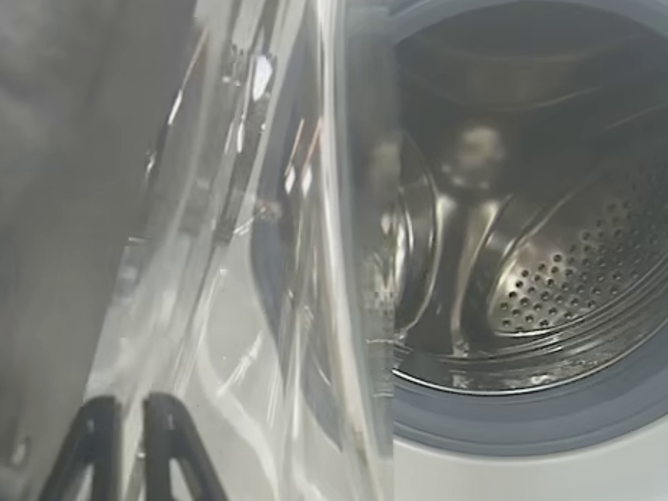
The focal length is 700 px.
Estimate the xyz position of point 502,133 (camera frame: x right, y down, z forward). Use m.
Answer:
(0.104, -0.073, 0.506)

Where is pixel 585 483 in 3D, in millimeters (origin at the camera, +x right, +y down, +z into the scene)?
(179, 171, 549)

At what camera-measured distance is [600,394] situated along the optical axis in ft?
1.757

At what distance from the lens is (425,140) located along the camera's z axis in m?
0.515

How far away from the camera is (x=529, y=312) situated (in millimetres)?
545

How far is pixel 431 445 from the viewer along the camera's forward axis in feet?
1.833

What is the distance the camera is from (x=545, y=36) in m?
0.478

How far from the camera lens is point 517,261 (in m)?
0.536

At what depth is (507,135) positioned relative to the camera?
50.7 cm

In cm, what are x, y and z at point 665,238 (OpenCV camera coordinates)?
(20.2, -0.4, 50.7)

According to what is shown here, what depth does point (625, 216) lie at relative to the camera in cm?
51.0

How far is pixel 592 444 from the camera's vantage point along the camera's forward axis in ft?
1.776
